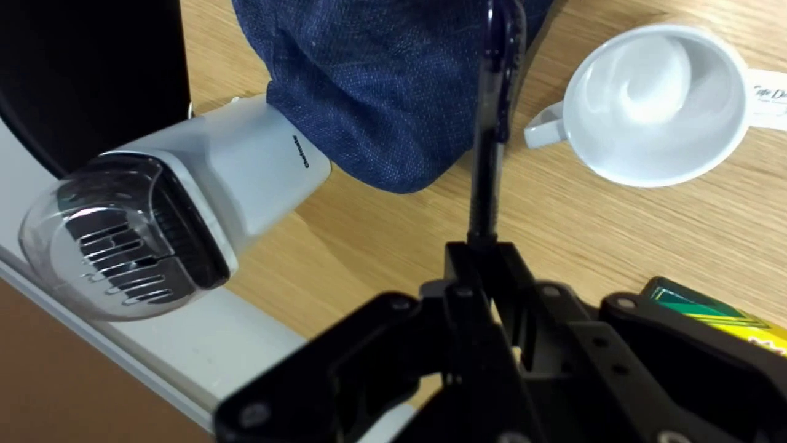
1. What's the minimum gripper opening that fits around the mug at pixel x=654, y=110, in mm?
That'd be about 94 mm.
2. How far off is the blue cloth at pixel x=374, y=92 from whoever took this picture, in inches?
Around 15.2 in.
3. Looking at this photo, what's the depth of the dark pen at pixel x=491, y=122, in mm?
It's 147 mm away.
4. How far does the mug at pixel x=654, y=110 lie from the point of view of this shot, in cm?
About 31.3 cm from the camera.
